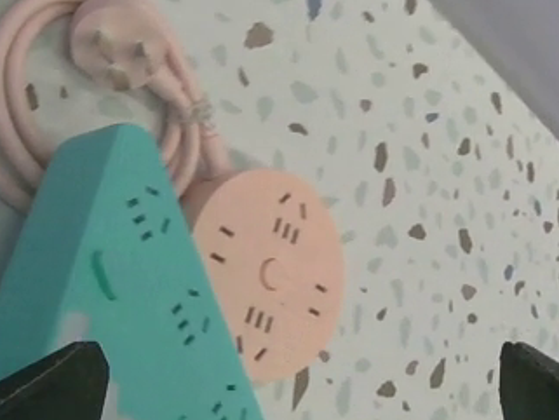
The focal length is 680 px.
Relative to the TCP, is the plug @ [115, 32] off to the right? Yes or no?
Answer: no
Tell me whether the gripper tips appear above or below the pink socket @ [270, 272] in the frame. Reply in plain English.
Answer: The gripper tips appear below the pink socket @ [270, 272] in the frame.
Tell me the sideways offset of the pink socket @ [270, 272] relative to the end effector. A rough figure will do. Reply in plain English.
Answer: Just about 22 mm left.
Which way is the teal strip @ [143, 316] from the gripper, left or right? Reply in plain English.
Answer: Left, judging by the image.
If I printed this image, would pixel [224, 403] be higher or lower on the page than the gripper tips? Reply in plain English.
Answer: In the image, pixel [224, 403] appears lower than the gripper tips.
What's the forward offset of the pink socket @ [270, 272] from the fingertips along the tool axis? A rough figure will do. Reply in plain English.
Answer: 119 mm.
